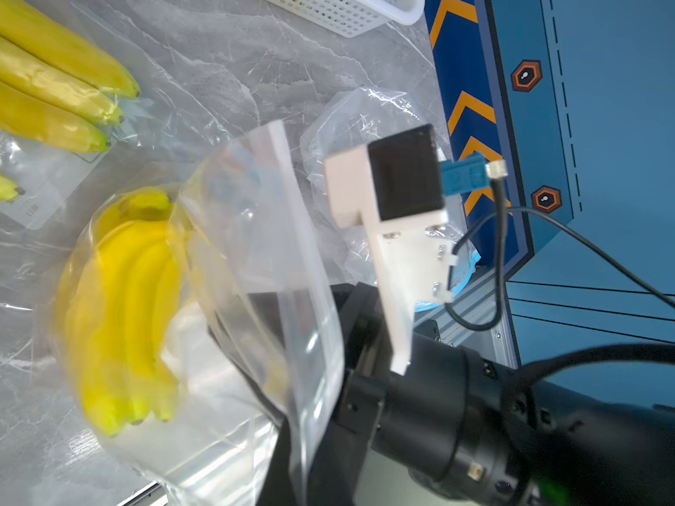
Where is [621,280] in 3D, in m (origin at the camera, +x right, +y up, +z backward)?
(0.440, -0.040, -0.510)

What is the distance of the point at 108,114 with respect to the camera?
9.57 inches

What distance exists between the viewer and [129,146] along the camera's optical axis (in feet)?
0.93

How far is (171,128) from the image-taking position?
0.30 m

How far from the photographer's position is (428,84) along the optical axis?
540mm

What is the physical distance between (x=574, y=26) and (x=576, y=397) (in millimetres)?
535

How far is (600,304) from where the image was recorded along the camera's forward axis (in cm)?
54.2

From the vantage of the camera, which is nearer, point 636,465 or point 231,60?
point 636,465

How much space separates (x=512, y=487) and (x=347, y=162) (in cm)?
14.1

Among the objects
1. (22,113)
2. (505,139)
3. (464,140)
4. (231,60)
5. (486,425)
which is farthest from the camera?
(464,140)

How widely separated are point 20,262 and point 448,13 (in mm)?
739

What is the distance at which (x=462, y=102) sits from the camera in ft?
1.98

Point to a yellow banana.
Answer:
(124,318)

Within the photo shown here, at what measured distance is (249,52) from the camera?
0.35m

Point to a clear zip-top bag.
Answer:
(272,264)

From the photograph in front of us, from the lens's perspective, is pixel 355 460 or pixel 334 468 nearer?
pixel 334 468

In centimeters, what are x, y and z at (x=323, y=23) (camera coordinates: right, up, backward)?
(-2.1, 29.7, -39.7)

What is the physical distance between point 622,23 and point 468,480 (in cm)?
56.6

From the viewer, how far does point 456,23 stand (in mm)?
566
